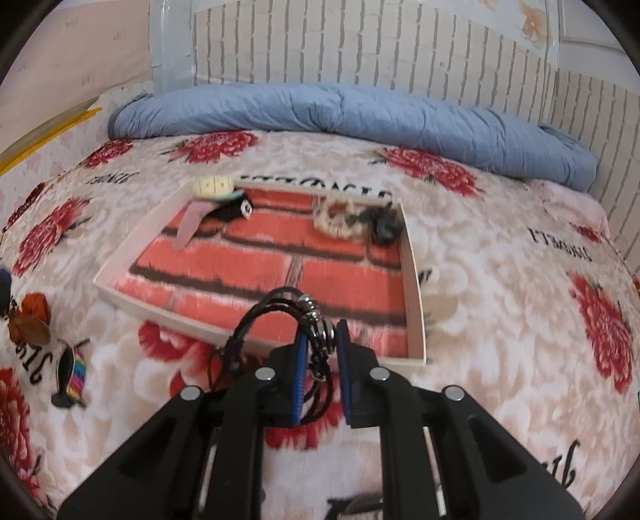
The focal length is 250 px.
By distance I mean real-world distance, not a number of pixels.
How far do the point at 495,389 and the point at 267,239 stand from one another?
0.991 ft

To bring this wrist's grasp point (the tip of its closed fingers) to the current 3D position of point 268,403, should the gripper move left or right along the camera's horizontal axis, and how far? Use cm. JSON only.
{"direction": "left", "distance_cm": 1.8}

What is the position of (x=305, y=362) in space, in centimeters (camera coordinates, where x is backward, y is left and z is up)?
(-8.8, 0.6, -3.8)

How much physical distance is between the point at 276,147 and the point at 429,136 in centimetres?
42.6

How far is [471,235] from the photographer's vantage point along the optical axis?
32.6 cm

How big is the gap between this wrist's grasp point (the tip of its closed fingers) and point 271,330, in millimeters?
94

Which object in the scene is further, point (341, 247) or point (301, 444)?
point (341, 247)

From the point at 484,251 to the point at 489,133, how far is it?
53.1cm

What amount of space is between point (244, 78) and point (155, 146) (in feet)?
1.942

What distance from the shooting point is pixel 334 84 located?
70.6 cm

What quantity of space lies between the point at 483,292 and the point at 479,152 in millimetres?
551

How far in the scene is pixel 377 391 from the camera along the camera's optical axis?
7.3cm

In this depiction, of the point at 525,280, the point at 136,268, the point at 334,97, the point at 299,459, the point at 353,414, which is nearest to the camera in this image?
the point at 353,414

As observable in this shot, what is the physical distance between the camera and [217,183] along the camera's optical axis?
0.999 ft

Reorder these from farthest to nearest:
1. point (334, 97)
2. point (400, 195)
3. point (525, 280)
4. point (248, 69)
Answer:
point (248, 69)
point (334, 97)
point (400, 195)
point (525, 280)

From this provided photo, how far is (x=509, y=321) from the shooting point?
21.9cm

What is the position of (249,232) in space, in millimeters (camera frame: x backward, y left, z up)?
(-302, 91, 39)

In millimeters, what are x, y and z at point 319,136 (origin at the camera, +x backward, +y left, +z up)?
(-636, 5, 358)

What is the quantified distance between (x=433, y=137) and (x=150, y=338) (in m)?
0.759

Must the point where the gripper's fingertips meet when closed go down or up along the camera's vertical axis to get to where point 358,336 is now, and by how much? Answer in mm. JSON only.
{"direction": "down", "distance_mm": 29}

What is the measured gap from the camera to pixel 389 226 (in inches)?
11.31

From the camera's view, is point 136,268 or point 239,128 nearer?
point 136,268

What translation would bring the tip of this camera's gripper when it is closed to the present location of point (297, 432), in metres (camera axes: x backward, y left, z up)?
(-0.021, 0.018, -0.089)

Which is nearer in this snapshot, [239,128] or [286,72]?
[239,128]

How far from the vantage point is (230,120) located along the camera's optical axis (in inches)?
25.28

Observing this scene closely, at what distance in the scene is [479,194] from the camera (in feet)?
1.493

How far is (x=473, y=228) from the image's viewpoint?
34.1 cm
